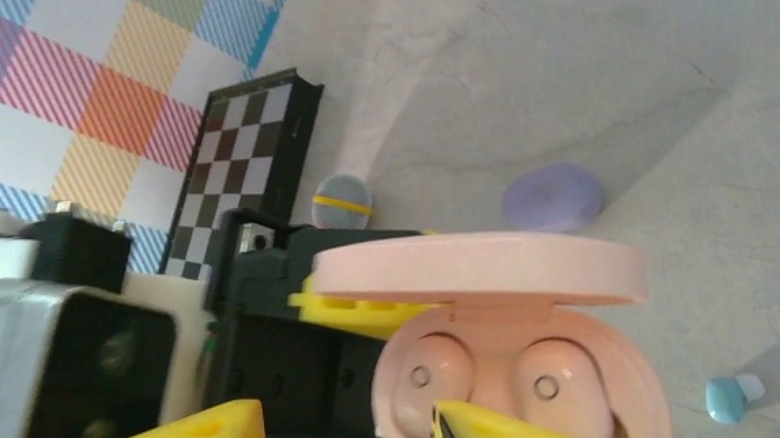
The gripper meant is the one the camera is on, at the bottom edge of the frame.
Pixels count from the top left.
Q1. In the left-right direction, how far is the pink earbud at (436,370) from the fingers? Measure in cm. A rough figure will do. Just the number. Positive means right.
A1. 2

